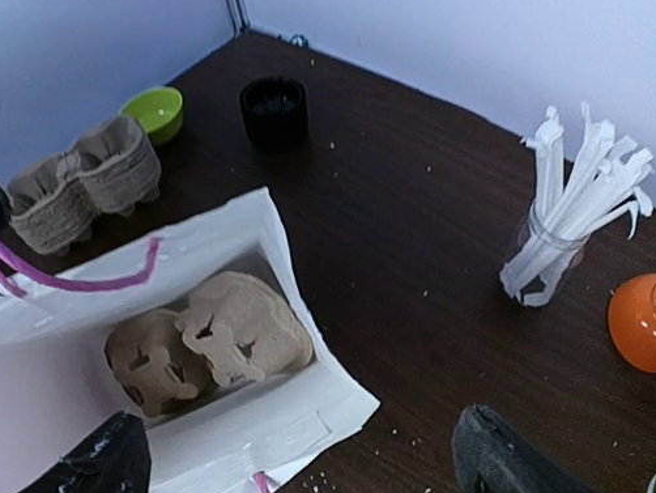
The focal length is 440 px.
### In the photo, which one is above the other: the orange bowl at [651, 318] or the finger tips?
the orange bowl at [651, 318]

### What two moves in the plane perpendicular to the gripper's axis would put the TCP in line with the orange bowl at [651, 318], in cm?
right by 36.0 cm, then down by 15.6 cm

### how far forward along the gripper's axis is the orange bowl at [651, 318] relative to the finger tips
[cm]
about 19.9 cm

